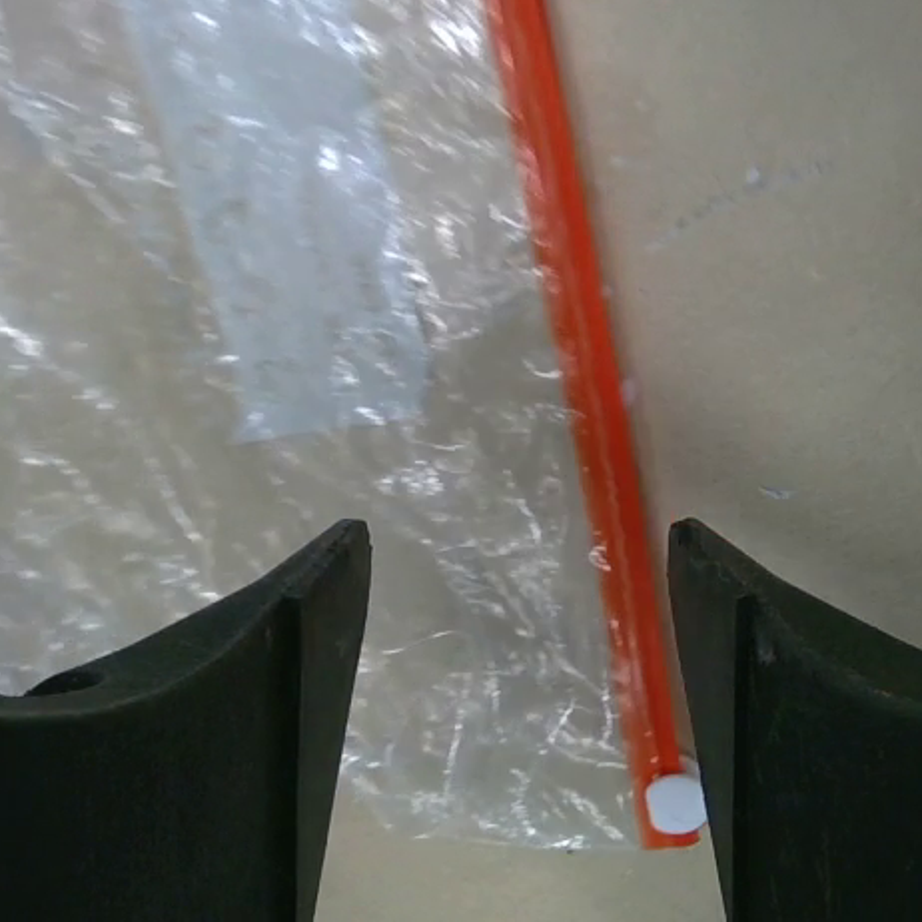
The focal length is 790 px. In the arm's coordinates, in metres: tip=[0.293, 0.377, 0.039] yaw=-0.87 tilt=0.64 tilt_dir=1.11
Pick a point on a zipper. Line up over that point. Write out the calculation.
Zipper: pixel (591, 424)
Going straight down, the gripper lands at: (551, 492)
Offset right in the image ≈ 0.009 m
Offset up in the image ≈ 0.016 m
Image right, in the arm's axes = (cos(yaw), sin(yaw)) = (cos(-0.87), sin(-0.87)) = (0.645, -0.764)
Image up, in the arm's axes = (-sin(yaw), cos(yaw)) = (0.764, 0.645)
Move = offset right * image right + offset up * image up = 0.009 * (0.645, -0.764) + 0.016 * (0.764, 0.645) = (0.018, 0.003) m
New position = tip + move = (0.293, 0.377) + (0.018, 0.003) = (0.311, 0.380) m
Distance to move = sqrt(0.018^2 + 0.003^2) = 0.018 m
Lined up before moving (within 0.02 m)? 0.018 < 0.02, so yes
